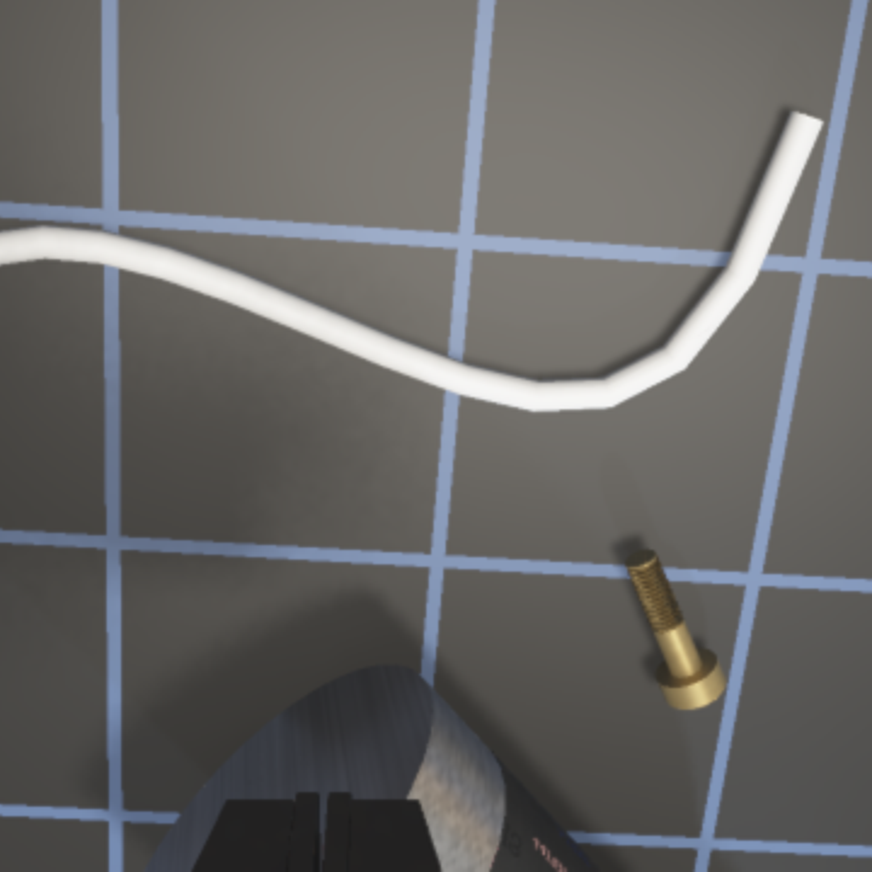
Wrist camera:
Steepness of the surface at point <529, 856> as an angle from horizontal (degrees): 73 deg
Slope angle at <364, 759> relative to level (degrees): 90 deg
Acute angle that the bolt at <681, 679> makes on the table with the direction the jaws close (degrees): 65 deg
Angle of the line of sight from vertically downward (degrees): 20 deg
